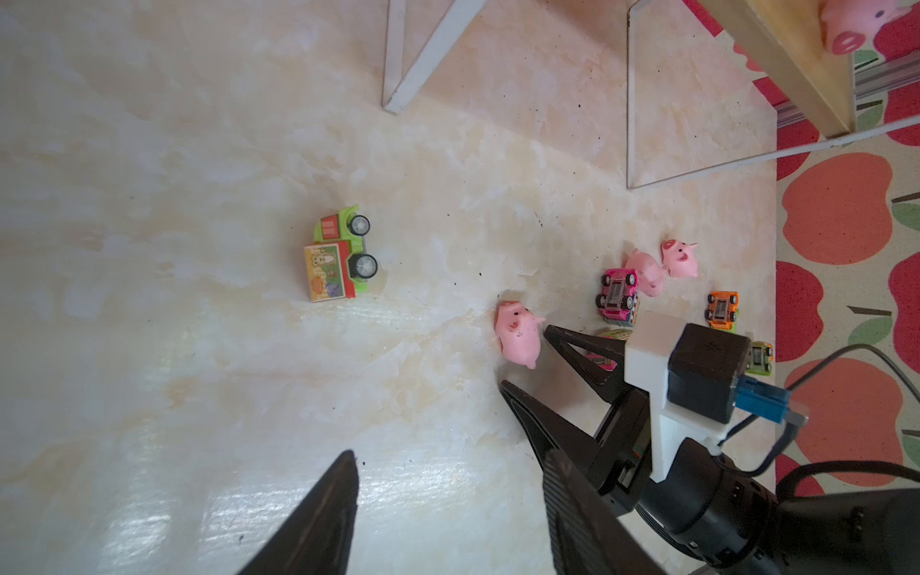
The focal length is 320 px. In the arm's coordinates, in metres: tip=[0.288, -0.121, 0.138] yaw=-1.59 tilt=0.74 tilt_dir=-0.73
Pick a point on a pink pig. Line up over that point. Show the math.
Pink pig: pixel (515, 324)
Going straight down, the gripper lands at: (351, 379)
Error right in the image ≈ 0.121 m
Error up in the image ≈ 0.029 m
Image right, in the arm's axes = (cos(yaw), sin(yaw)) = (cos(-1.59), sin(-1.59)) = (-0.019, -1.000)
Image up, in the arm's axes = (-sin(yaw), cos(yaw)) = (1.000, -0.019)
Move = error right × image right + error up × image up = 0.121 × (-0.019, -1.000) + 0.029 × (1.000, -0.019) = (0.027, -0.122) m
New position = tip + move = (0.288, -0.121) + (0.027, -0.122) = (0.315, -0.243) m
Length of the move = √(0.027² + (-0.122)²) = 0.125 m
Lined up before the move (within 0.02 m)? 0.125 ≥ 0.02, so no
